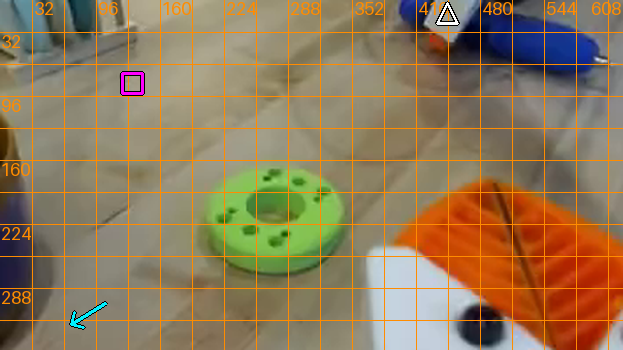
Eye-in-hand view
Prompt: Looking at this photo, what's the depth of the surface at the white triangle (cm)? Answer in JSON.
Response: {"value_cm": 58.2}

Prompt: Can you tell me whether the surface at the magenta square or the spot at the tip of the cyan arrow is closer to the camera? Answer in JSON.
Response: {"value": "spot at the tip of the cyan arrow"}

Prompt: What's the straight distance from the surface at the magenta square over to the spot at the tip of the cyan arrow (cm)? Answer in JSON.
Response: {"value_cm": 26.6}

